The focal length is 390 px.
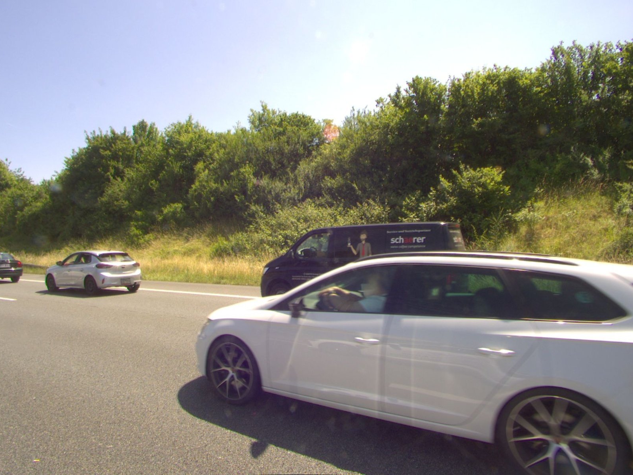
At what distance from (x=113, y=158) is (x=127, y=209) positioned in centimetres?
643

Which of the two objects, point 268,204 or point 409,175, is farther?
point 268,204

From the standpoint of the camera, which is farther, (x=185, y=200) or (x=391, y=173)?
(x=185, y=200)

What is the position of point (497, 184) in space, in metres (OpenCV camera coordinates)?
(7.97, -2.23, 17.64)

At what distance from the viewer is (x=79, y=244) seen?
31.2 m

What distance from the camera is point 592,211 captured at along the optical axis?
16748mm

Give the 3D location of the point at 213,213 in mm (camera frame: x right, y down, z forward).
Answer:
(-7722, -1688, 28514)

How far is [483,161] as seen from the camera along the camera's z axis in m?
21.6

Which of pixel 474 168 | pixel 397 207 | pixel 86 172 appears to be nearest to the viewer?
pixel 397 207

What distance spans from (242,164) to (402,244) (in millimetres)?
21974

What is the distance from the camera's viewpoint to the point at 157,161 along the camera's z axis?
122ft

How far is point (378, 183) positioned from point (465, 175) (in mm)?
5917

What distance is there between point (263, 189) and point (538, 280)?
954 inches

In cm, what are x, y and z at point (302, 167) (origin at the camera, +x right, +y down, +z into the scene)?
(-104, -469, 2708)

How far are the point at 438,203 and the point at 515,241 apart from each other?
16.1 ft

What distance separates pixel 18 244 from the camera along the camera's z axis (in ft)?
132

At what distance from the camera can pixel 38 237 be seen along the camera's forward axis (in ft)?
119

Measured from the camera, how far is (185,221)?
29.1 meters

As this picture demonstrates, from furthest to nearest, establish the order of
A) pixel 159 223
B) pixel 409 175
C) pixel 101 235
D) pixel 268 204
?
pixel 101 235
pixel 159 223
pixel 268 204
pixel 409 175

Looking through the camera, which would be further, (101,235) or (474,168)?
(101,235)

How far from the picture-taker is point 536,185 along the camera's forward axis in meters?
19.9

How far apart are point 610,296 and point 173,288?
1413cm

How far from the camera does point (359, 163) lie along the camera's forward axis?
24316mm
